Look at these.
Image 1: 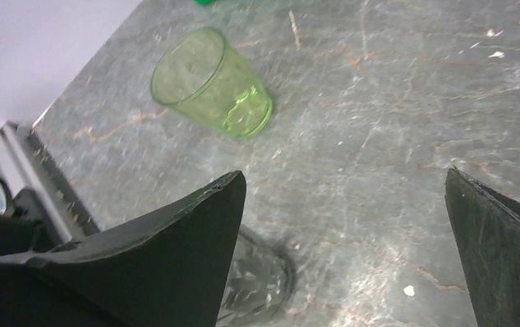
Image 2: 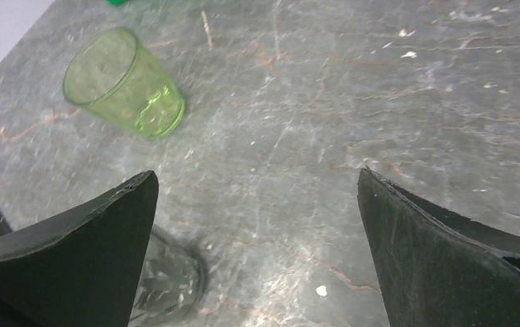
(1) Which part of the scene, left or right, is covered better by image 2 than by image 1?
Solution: right
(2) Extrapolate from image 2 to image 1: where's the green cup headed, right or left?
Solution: right
